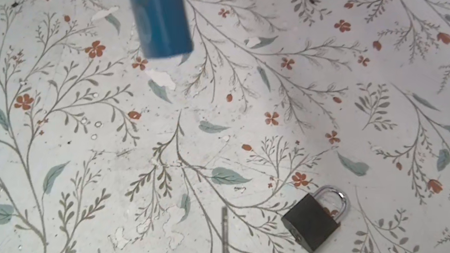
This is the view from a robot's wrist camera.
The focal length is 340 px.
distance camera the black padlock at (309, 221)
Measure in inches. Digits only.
9.6
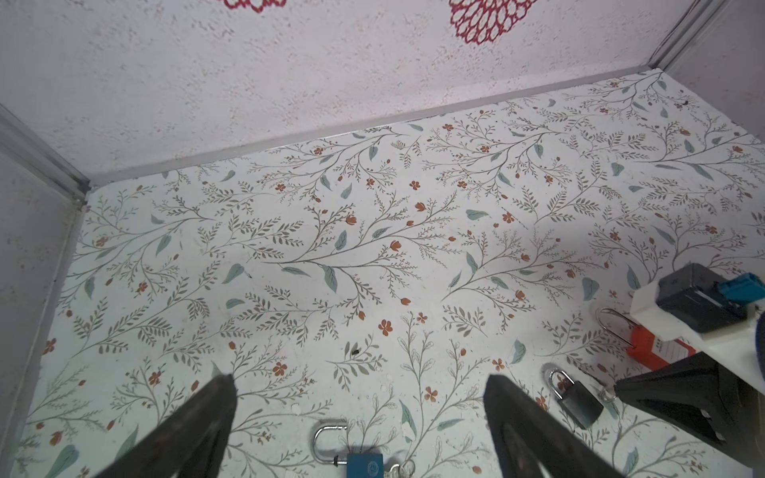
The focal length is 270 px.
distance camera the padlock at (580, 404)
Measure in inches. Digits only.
10.7
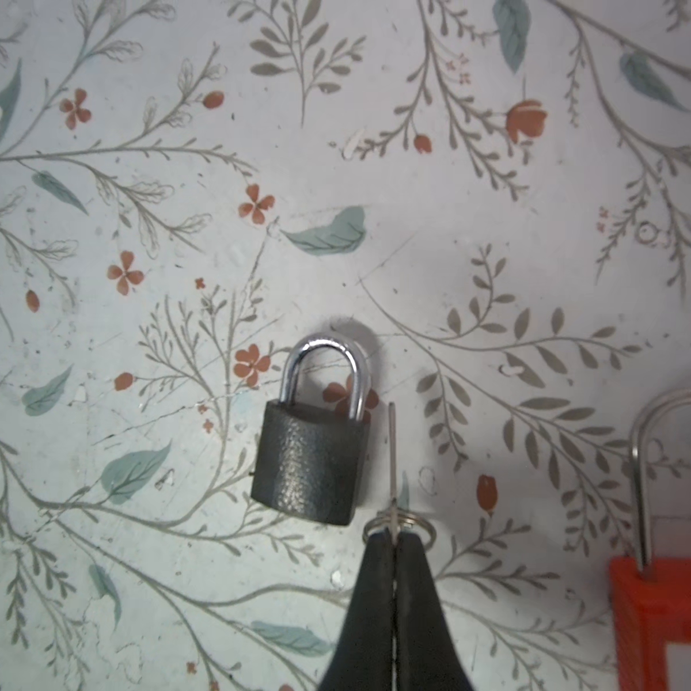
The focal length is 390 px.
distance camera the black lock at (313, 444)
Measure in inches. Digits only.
4.3
